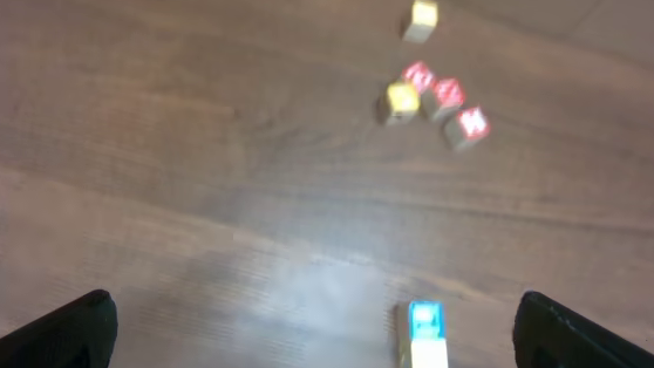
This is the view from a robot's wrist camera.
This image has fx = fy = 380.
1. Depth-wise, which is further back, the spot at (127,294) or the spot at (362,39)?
the spot at (362,39)
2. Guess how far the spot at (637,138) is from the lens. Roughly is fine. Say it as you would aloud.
five hundred three millimetres
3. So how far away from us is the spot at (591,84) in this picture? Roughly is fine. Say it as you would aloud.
five hundred nineteen millimetres
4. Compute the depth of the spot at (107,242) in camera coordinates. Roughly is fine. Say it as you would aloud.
three hundred nineteen millimetres
